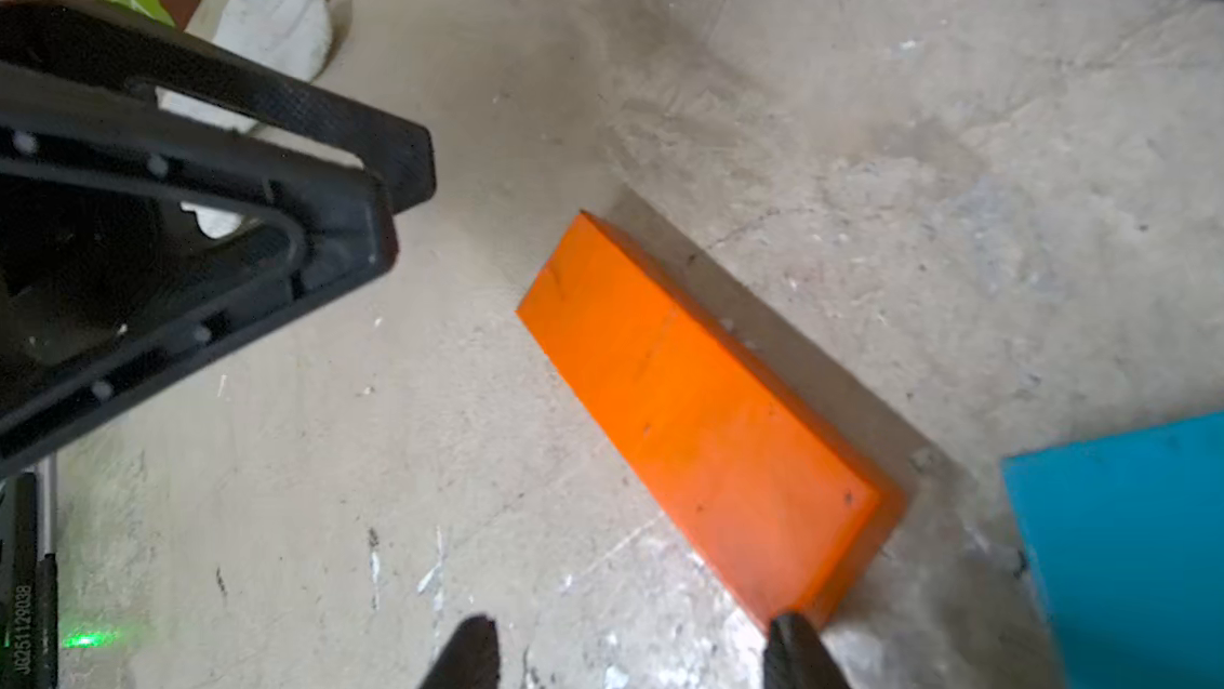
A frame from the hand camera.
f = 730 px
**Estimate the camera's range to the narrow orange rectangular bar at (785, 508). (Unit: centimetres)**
approx. 12 cm

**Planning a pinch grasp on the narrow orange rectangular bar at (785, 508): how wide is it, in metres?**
approx. 0.03 m

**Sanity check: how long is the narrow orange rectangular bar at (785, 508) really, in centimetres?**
approx. 9 cm

